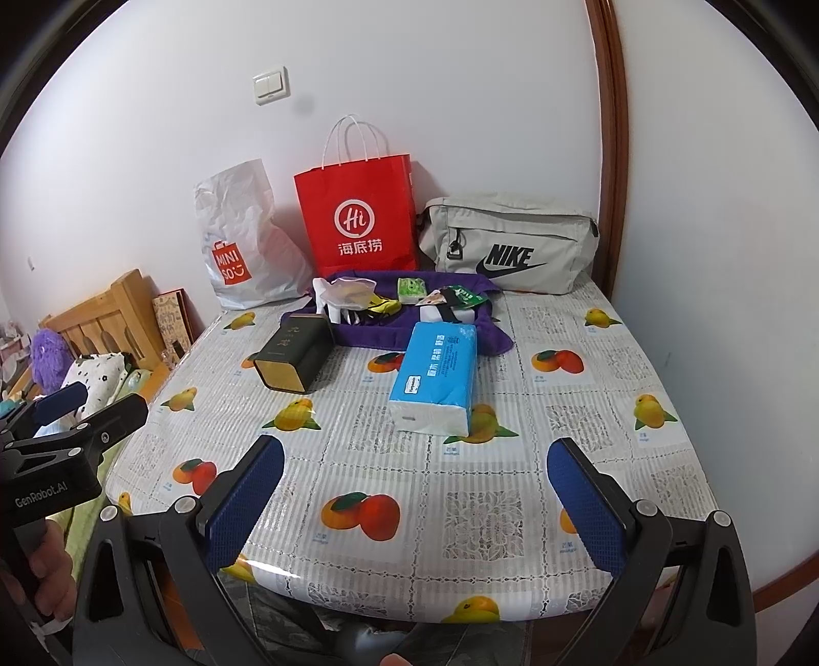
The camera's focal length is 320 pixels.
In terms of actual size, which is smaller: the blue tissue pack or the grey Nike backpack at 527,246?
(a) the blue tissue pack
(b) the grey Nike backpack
a
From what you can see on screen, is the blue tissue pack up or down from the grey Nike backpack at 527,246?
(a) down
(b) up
a
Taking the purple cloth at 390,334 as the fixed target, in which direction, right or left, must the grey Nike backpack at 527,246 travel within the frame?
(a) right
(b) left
b
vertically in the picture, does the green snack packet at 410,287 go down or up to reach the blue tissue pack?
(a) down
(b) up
a
